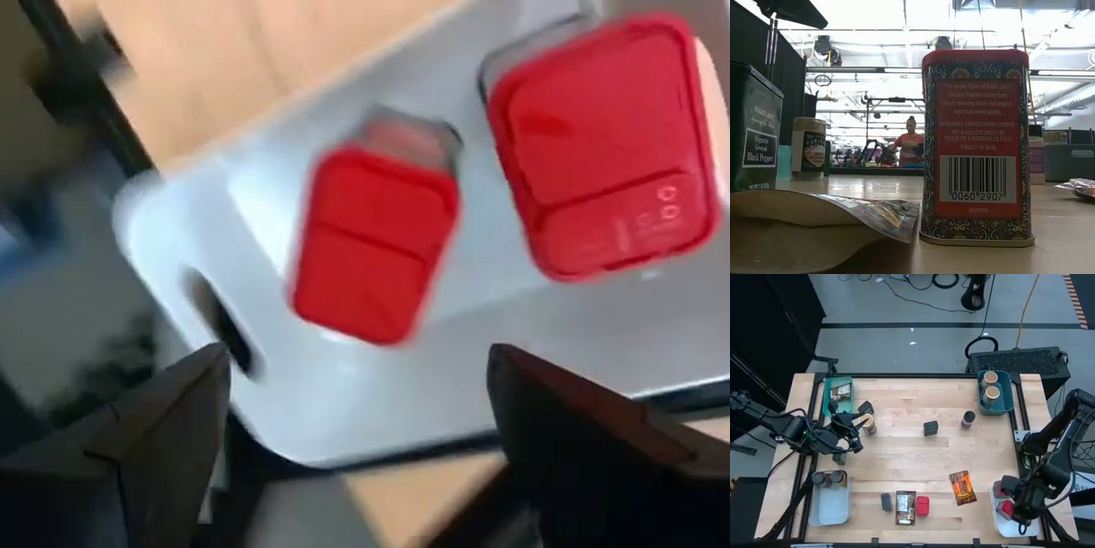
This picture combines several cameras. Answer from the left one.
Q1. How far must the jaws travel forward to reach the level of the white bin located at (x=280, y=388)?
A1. ~0.104 m

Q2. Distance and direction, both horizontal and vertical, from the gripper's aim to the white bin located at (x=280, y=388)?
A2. 0.027 m left, then 0.076 m down

